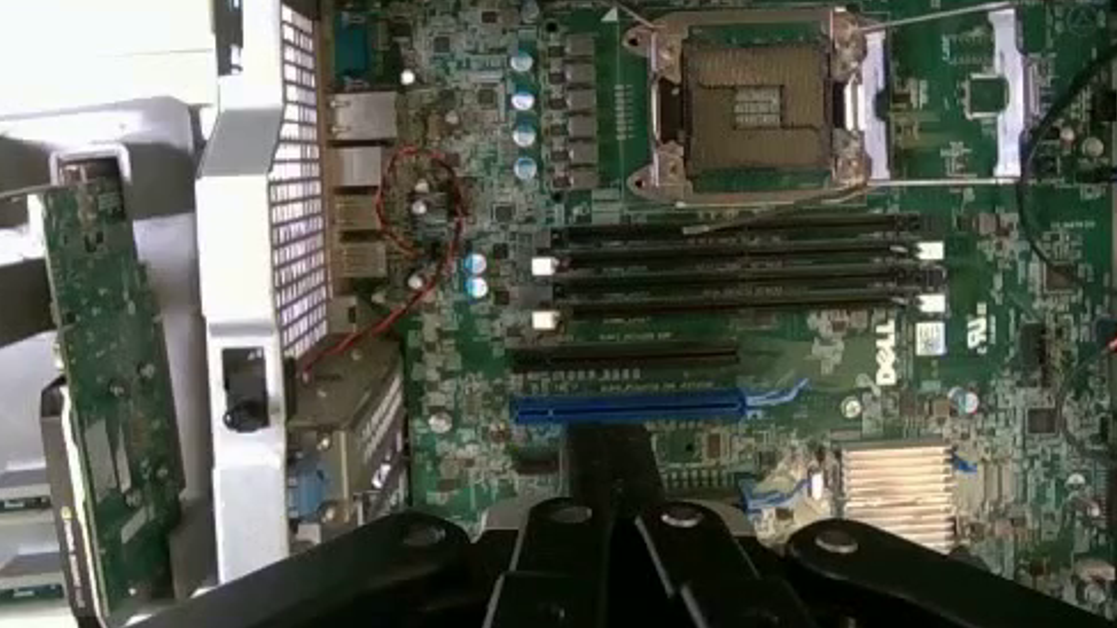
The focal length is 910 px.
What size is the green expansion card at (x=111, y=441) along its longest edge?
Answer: 15.8 centimetres.
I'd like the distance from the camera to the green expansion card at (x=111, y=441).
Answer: 31.9 centimetres.
